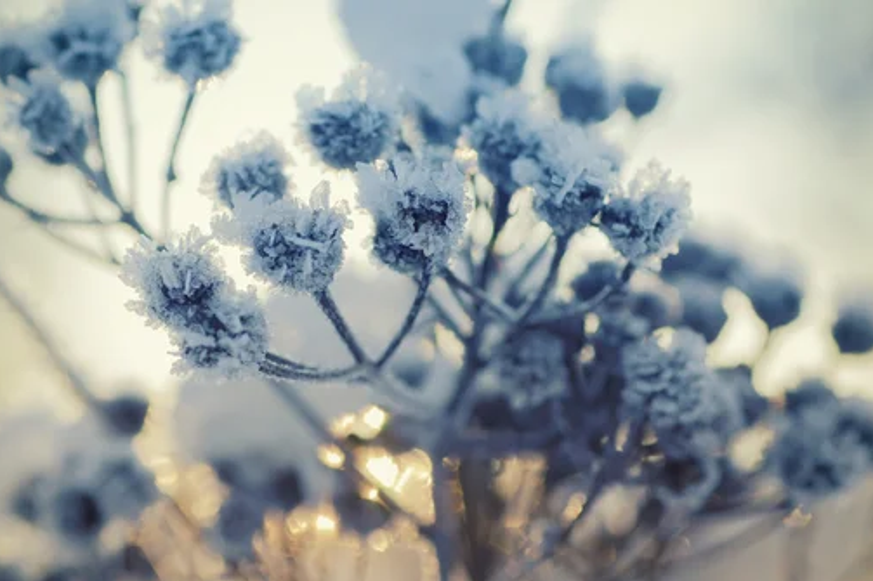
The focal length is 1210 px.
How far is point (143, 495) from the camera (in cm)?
16.7
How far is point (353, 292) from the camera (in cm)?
17.3
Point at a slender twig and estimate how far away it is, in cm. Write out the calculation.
Pixel: (172, 163)
Endpoints: (162, 235), (188, 91)
Apparent size = sqrt((188 - 162)^2 + (235 - 91)^2) = 146 px
Actual size: about 1.6 cm
Depth = focal length * actual size / apparent size = 1210 * 1.6 / 146 = 13.3 cm
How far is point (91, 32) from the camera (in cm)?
13.0
